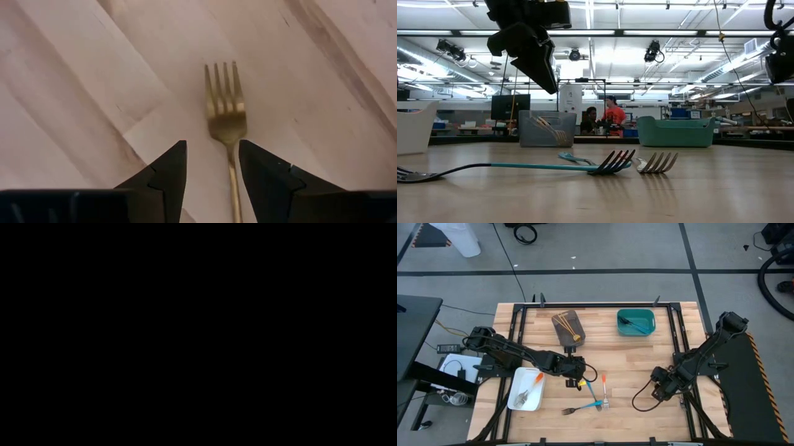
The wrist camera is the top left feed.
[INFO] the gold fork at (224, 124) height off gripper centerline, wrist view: 0.4 cm up.
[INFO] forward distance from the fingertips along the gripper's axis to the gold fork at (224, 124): 1.9 cm.
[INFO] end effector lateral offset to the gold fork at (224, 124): 0.7 cm right.
